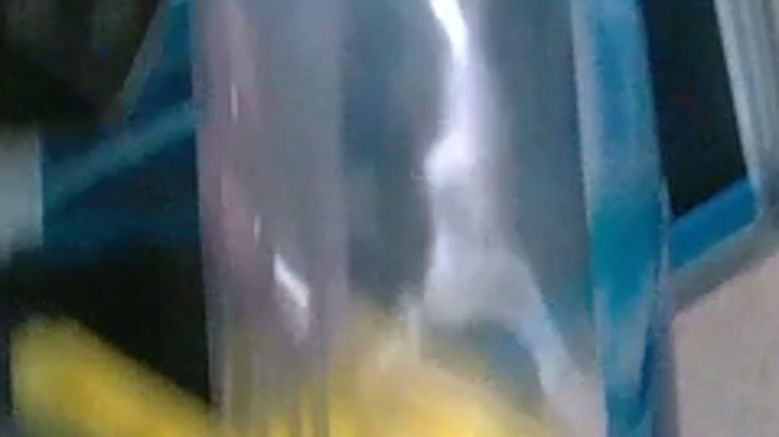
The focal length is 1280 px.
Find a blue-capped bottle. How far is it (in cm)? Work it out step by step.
Position in the image: (422, 79)
Edges: (244, 429), (670, 391)
Span in pixels = √((670 − 244)² + (429 − 391)²) = 428 px
Actual span ≈ 5.1 cm
Depth = focal length × actual span ÷ span in pixels = 1280 × 5.1 ÷ 428 = 15.3 cm
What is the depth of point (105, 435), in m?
0.145
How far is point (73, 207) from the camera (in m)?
0.717
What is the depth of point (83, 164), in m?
0.711
